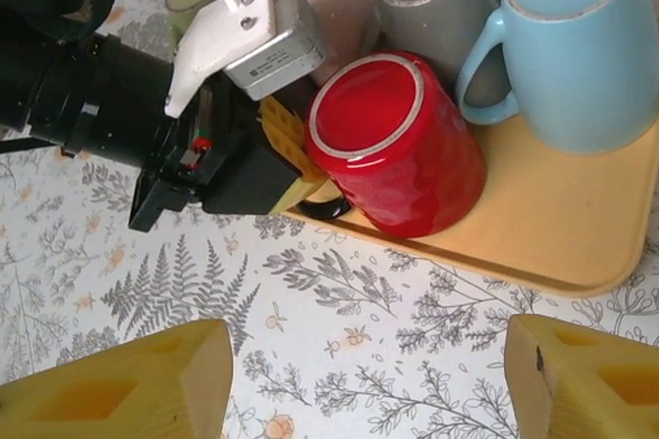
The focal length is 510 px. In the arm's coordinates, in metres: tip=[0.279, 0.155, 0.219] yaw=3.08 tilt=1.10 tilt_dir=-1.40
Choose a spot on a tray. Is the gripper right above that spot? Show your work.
Tray: at (556, 224)
Spot straight below the gripper: (540, 435)
Error right in the picture ~ 0.032 m
Error up in the picture ~ 0.103 m
Picture right, in the arm's axes = (cos(yaw), sin(yaw)) = (cos(3.08), sin(3.08)) = (-0.998, 0.062)
Picture up, in the arm's axes = (-sin(yaw), cos(yaw)) = (-0.062, -0.998)
Move = error right * picture right + error up * picture up = 0.032 * (-0.998, 0.062) + 0.103 * (-0.062, -0.998) = (-0.038, -0.101) m
Target = tip + move = (0.279, 0.155) + (-0.038, -0.101) = (0.241, 0.054) m
Length of the move = sqrt((-0.038)**2 + (-0.101)**2) = 0.108 m
Lined up (within 0.02 m)? 0.108 >= 0.02, so no
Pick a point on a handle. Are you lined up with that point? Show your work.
Handle: at (492, 35)
Spot straight below the gripper: (540, 435)
Error right in the picture ~ 0.027 m (measured in the arm's xy plane; from this camera angle, the point appears left of the landing spot)
Error up in the picture ~ 0.177 m
Picture right, in the arm's axes = (cos(yaw), sin(yaw)) = (cos(3.08), sin(3.08)) = (-0.998, 0.062)
Picture up, in the arm's axes = (-sin(yaw), cos(yaw)) = (-0.062, -0.998)
Move = error right * picture right + error up * picture up = 0.027 * (-0.998, 0.062) + 0.177 * (-0.062, -0.998) = (-0.038, -0.175) m
Target = tip + move = (0.279, 0.155) + (-0.038, -0.175) = (0.241, -0.020) m
Length of the move = sqrt((-0.038)**2 + (-0.175)**2) = 0.179 m
Lined up (within 0.02 m)? 0.179 >= 0.02, so no
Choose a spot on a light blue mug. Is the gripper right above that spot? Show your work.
Light blue mug: at (576, 29)
Spot straight below the gripper: (540, 435)
Error right in the picture ~ 0.065 m
Error up in the picture ~ 0.153 m
Picture right, in the arm's axes = (cos(yaw), sin(yaw)) = (cos(3.08), sin(3.08)) = (-0.998, 0.062)
Picture up, in the arm's axes = (-sin(yaw), cos(yaw)) = (-0.062, -0.998)
Move = error right * picture right + error up * picture up = 0.065 * (-0.998, 0.062) + 0.153 * (-0.062, -0.998) = (-0.074, -0.149) m
Target = tip + move = (0.279, 0.155) + (-0.074, -0.149) = (0.205, 0.006) m
Length of the move = sqrt((-0.074)**2 + (-0.149)**2) = 0.166 m
Lined up (within 0.02 m)? 0.166 >= 0.02, so no
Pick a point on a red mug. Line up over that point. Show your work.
Red mug: at (391, 140)
Spot straight below the gripper: (540, 435)
Error right in the picture ~ -0.033 m
Error up in the picture ~ 0.126 m
Picture right, in the arm's axes = (cos(yaw), sin(yaw)) = (cos(3.08), sin(3.08)) = (-0.998, 0.062)
Picture up, in the arm's axes = (-sin(yaw), cos(yaw)) = (-0.062, -0.998)
Move = error right * picture right + error up * picture up = -0.033 * (-0.998, 0.062) + 0.126 * (-0.062, -0.998) = (0.025, -0.128) m
Target = tip + move = (0.279, 0.155) + (0.025, -0.128) = (0.304, 0.027) m
Length of the move = sqrt(0.025**2 + (-0.128)**2) = 0.130 m
Lined up to begin with (within 0.02 m)? 0.130 >= 0.02, so no
